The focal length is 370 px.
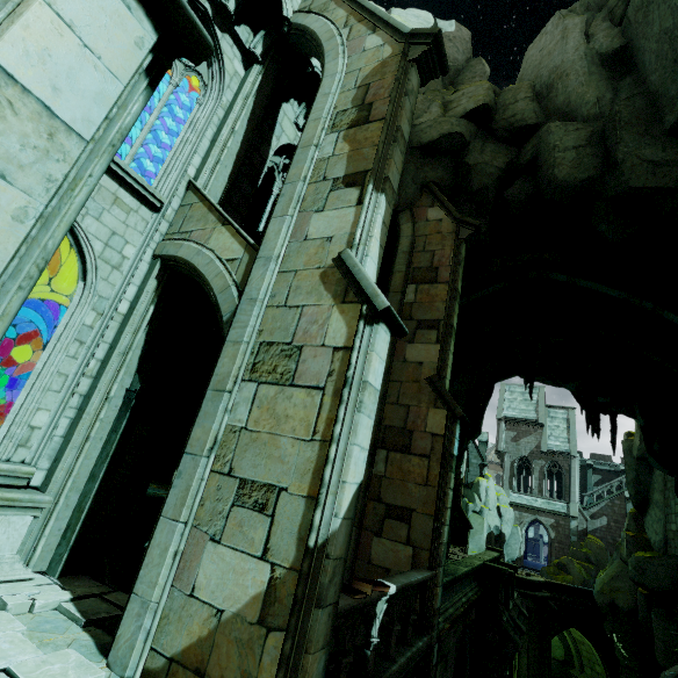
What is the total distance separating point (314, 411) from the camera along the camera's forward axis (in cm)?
497

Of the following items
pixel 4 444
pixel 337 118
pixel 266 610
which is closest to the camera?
pixel 266 610

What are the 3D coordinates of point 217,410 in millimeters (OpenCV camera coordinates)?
(-1809, 1061, 5646)

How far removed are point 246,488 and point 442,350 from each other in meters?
7.40

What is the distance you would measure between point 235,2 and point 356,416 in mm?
11825

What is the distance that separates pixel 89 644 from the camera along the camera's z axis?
16.5 ft

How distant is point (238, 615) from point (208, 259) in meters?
5.99

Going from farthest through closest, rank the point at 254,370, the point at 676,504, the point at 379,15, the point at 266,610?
the point at 676,504
the point at 379,15
the point at 254,370
the point at 266,610

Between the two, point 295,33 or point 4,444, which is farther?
point 295,33

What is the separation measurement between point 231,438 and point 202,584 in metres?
1.76

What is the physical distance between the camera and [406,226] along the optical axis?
43.4ft

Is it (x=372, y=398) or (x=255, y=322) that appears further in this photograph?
(x=255, y=322)

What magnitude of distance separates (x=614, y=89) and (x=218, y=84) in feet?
39.1

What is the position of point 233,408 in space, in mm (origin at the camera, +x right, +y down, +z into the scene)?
(-1562, 1024, 5626)

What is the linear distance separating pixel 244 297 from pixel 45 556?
5700 mm

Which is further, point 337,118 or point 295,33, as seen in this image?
point 295,33

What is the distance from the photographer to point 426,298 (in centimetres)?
1171

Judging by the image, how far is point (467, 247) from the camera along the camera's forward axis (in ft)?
41.0

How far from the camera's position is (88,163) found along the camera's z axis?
207cm

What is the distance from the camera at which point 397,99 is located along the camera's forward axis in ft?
23.4

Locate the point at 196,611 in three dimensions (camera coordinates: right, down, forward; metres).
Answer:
(-1.69, 3.24, 4.54)

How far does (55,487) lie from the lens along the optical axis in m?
6.91

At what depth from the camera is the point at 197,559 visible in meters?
4.83
